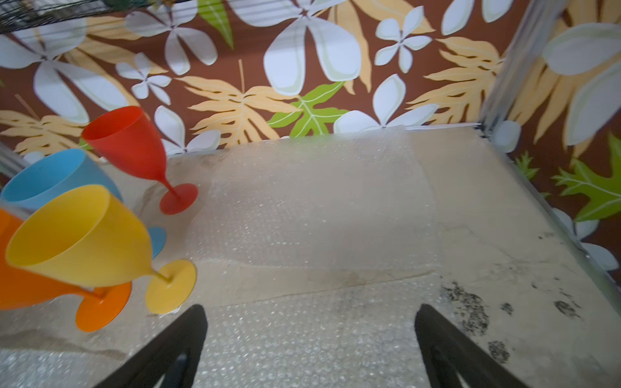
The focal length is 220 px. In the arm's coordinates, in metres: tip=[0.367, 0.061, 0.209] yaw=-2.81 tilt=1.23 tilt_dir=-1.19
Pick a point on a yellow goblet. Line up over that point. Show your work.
Yellow goblet: pixel (82, 241)
Spot straight below the gripper: (334, 377)
Error right in the image ~ -0.200 m
Error up in the image ~ 0.069 m
Image right, in the arm's axes = (cos(yaw), sin(yaw)) = (cos(-2.81), sin(-2.81)) = (-0.946, -0.326)
Image up, in the arm's axes = (-sin(yaw), cos(yaw)) = (0.326, -0.946)
Move = error right * image right + error up * image up = -0.200 * (-0.946, -0.326) + 0.069 * (0.326, -0.946) = (0.212, 0.000) m
Target = tip + move = (0.367, 0.061) + (0.212, 0.000) = (0.579, 0.061) m
Length of the move = sqrt(0.212**2 + 0.000**2) = 0.212 m
Lined up before the move (within 0.02 m)? 0.212 >= 0.02, so no
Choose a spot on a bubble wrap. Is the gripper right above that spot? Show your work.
Bubble wrap: pixel (320, 202)
Spot straight below the gripper: (334, 377)
Error right in the image ~ -0.010 m
Error up in the image ~ 0.227 m
Image right, in the arm's axes = (cos(yaw), sin(yaw)) = (cos(-2.81), sin(-2.81)) = (-0.946, -0.326)
Image up, in the arm's axes = (-sin(yaw), cos(yaw)) = (0.326, -0.946)
Move = error right * image right + error up * image up = -0.010 * (-0.946, -0.326) + 0.227 * (0.326, -0.946) = (0.083, -0.211) m
Target = tip + move = (0.367, 0.061) + (0.083, -0.211) = (0.450, -0.150) m
Length of the move = sqrt(0.083**2 + (-0.211)**2) = 0.227 m
Lined up (within 0.02 m)? 0.227 >= 0.02, so no
